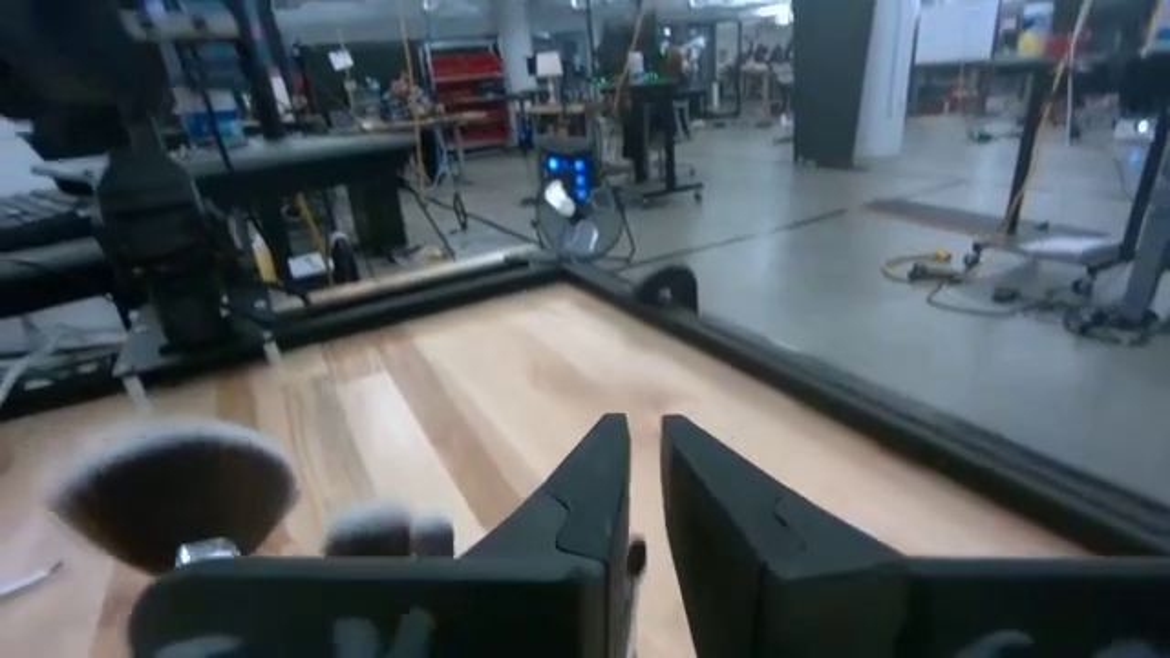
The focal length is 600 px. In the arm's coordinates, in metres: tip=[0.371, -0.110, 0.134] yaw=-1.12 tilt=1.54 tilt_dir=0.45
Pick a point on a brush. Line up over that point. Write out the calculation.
Brush: at (180, 496)
Spot straight below the gripper: below the image
Offset right in the image: about -0.129 m
Offset up in the image: about 0.044 m
Image right, in the arm's axes = (cos(yaw), sin(yaw)) = (cos(-1.12), sin(-1.12)) = (0.436, -0.900)
Image up, in the arm's axes = (-sin(yaw), cos(yaw)) = (0.900, 0.436)
Move = offset right * image right + offset up * image up = -0.129 * (0.436, -0.900) + 0.044 * (0.900, 0.436) = (-0.017, 0.135) m
Target = tip + move = (0.371, -0.110) + (-0.017, 0.135) = (0.354, 0.025) m
Length of the move = sqrt((-0.017)^2 + 0.135^2) = 0.136 m
Lined up before moving (within 0.02 m)? 0.136 >= 0.02, so no
